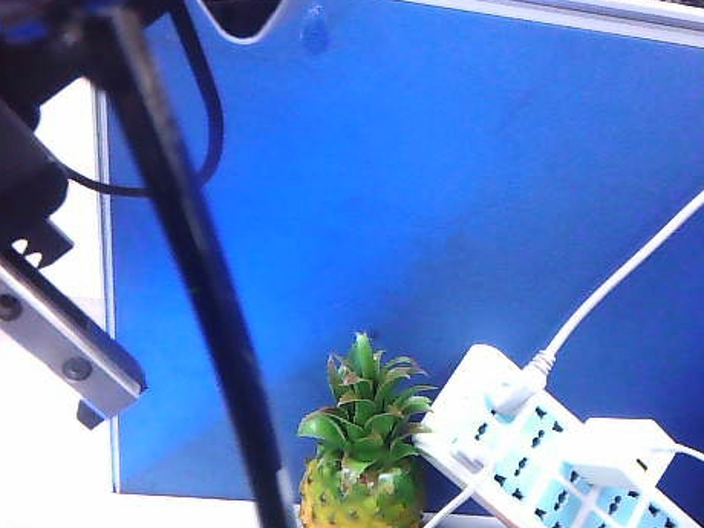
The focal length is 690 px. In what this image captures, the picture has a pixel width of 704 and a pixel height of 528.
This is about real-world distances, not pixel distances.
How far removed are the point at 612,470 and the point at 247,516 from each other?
1.015 feet

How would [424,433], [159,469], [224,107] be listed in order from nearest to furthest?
[224,107], [424,433], [159,469]

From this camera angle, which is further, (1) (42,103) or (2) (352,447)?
(2) (352,447)

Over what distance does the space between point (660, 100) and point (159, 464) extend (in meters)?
0.48

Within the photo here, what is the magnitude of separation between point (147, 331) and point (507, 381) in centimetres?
27.4

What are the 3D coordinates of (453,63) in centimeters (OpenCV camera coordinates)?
(6.4, -12.5, 43.6)

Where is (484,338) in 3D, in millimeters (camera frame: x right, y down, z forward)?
(104, 59, 541)

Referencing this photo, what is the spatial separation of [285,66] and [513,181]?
6.72 inches

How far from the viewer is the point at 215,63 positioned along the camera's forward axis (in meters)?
0.43

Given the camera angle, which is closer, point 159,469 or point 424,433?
point 424,433

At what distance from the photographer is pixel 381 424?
1.575ft

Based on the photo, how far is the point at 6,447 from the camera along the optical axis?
645 millimetres

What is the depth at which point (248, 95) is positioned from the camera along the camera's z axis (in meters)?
0.44

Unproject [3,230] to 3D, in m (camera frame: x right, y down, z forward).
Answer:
(-0.066, -0.006, 0.136)

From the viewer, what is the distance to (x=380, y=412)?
0.48 m

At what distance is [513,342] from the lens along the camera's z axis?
1.782 feet

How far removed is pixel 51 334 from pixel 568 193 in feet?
1.31

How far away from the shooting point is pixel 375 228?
0.49 metres

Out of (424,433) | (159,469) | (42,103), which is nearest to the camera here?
(42,103)

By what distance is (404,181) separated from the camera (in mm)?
475

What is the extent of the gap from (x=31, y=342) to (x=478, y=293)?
0.40 metres

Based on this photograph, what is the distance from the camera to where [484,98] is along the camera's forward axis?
44.8 cm
